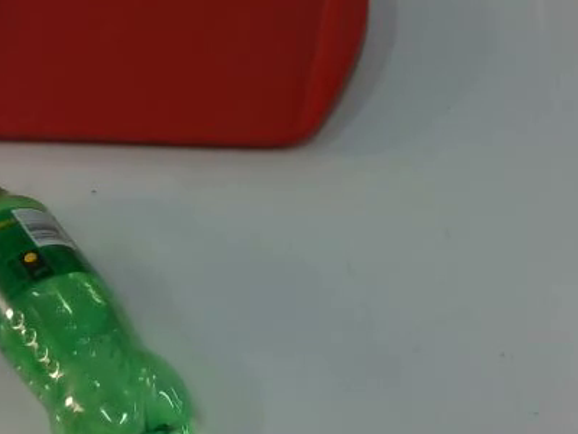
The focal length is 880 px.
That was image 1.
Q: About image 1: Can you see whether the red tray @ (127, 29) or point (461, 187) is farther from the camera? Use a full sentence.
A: Depth comparison of the red tray @ (127, 29) and point (461, 187): the farther is the red tray @ (127, 29).
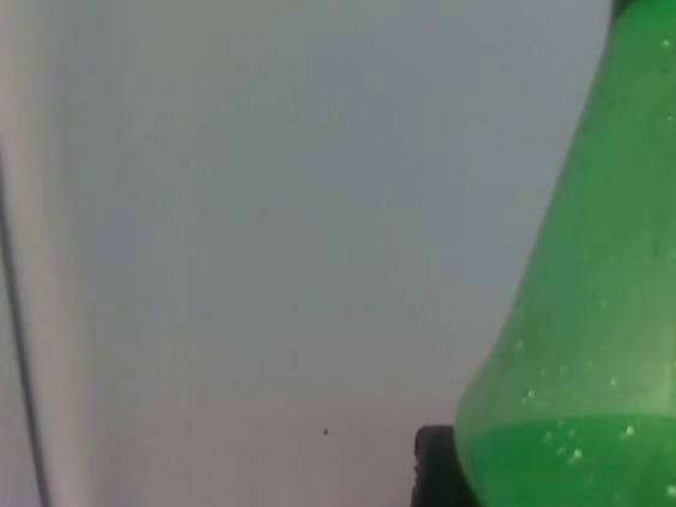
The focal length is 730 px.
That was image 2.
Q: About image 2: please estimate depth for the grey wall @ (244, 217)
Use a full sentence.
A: The grey wall @ (244, 217) has a depth from the camera of 24.0 centimeters.
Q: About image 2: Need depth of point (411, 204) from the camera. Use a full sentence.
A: The range from the camera to point (411, 204) is 29.7 centimeters.
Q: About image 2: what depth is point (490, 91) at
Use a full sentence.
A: The distance from the camera to point (490, 91) is 31.5 centimeters.
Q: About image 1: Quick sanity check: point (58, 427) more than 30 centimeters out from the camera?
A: yes
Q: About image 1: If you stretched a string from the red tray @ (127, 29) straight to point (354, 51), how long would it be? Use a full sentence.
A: The real-world distance between the red tray @ (127, 29) and point (354, 51) is approximately 18.0 centimeters.
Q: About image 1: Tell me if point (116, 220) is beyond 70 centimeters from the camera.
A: no
